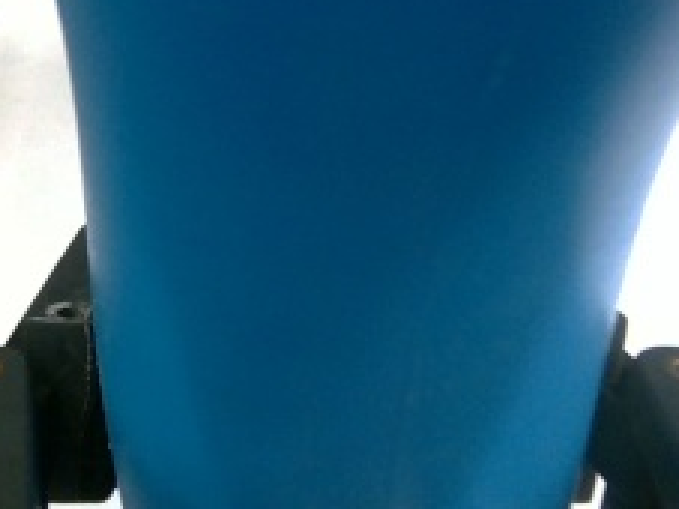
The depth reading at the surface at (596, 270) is 6.3 centimetres.
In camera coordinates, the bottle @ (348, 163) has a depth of 4.8 centimetres.
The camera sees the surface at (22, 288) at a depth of 21.5 centimetres.
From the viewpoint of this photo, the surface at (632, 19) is 4.8 centimetres away.
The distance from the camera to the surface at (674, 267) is 26.3 centimetres.
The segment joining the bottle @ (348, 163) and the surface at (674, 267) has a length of 24.6 centimetres.
